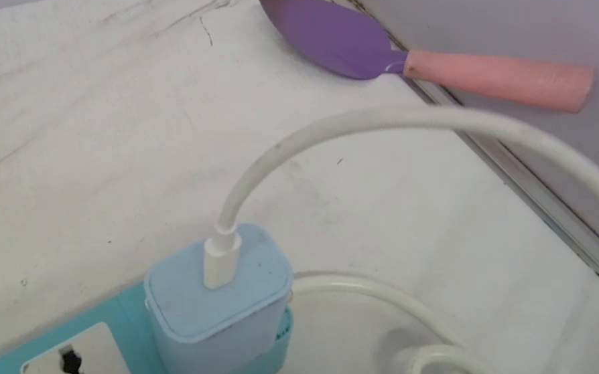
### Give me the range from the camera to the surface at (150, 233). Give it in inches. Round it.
That's 9 in.

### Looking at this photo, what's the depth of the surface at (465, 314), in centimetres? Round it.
23 cm, roughly.

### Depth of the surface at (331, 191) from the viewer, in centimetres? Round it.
That's 26 cm.

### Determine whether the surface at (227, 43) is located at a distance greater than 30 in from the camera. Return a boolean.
False

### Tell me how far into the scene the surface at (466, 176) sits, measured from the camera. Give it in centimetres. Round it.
It's 29 cm away.

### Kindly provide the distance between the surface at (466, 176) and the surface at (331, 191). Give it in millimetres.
Somewhere around 80 mm.

